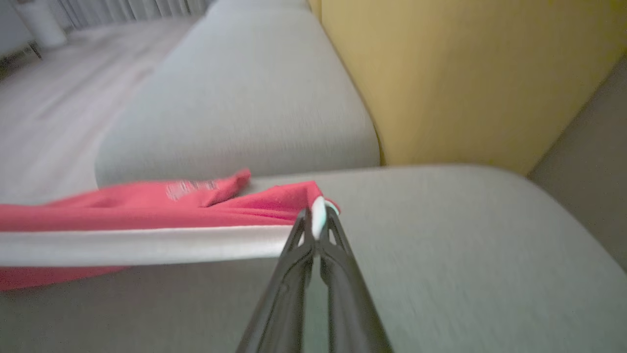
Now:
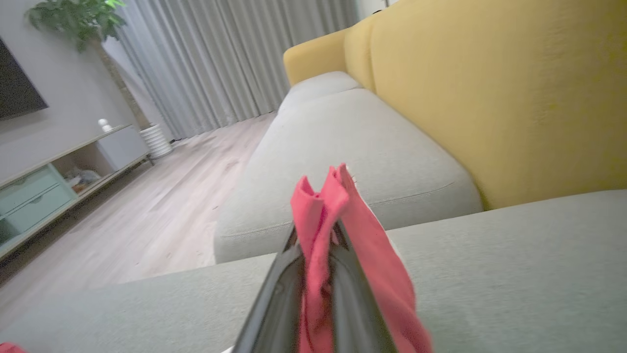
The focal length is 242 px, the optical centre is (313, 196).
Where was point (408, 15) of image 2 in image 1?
out of view
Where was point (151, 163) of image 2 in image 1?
[37, 55]
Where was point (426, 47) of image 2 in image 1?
out of view
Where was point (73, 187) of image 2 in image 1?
out of view
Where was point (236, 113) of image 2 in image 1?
[158, 5]
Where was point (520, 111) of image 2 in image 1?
[423, 75]
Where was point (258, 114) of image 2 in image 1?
[188, 13]
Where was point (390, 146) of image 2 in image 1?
[309, 85]
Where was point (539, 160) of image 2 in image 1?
[428, 127]
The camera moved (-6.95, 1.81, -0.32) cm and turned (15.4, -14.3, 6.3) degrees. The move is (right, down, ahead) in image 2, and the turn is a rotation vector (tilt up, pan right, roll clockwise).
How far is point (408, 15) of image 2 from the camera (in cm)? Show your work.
In image 1: out of view, so can't triangulate
Depth by eye: about 68.9 cm
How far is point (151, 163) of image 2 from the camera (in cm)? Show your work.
In image 1: (37, 55)
Lens distortion: too large to triangulate
Depth by eye: about 276.5 cm
